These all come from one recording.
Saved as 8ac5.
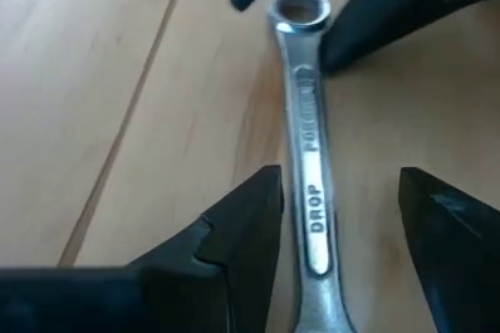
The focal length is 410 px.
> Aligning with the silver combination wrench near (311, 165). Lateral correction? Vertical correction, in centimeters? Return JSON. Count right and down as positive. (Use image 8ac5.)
{"right_cm": -0.9, "down_cm": -0.9}
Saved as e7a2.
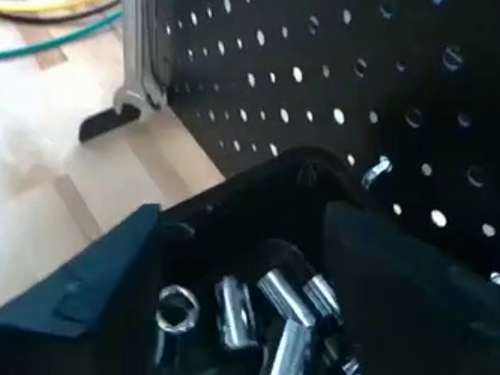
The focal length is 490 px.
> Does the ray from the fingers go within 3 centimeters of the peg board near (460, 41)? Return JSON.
{"value": false}
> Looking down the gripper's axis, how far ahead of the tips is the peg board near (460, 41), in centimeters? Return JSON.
{"value_cm": 3.8}
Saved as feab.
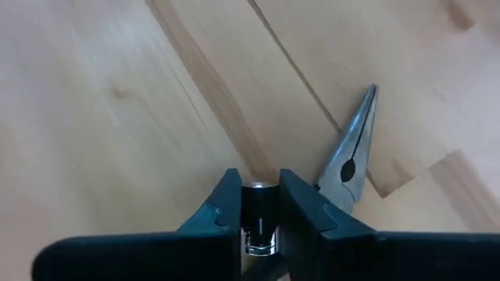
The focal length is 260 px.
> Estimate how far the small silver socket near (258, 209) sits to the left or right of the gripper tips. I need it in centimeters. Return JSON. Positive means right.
{"right_cm": -0.7}
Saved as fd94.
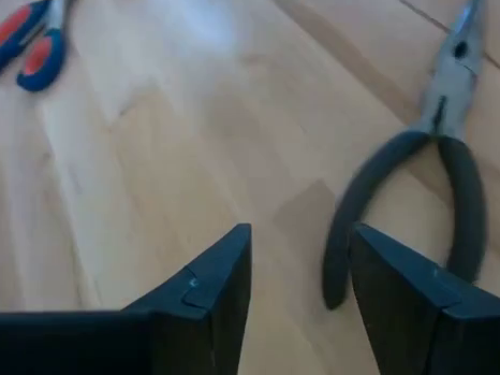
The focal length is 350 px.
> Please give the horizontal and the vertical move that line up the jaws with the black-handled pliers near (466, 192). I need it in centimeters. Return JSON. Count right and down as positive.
{"right_cm": 5.8, "down_cm": -0.5}
